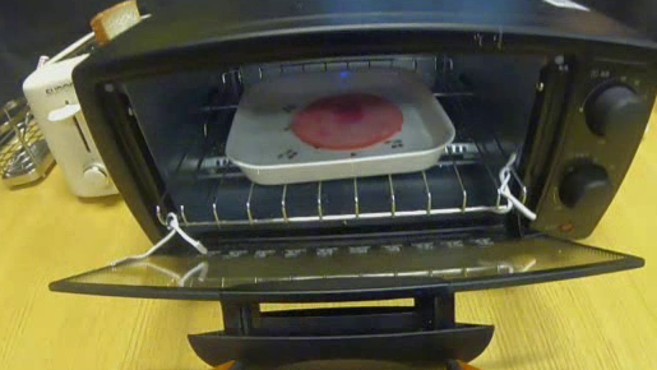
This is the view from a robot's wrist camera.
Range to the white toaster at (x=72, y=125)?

Roughly 326 mm from the viewpoint.

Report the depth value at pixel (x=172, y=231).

Somewhere near 255 mm.

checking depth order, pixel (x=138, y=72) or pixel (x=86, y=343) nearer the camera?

pixel (x=138, y=72)

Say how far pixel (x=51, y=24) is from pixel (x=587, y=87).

Around 769 mm.

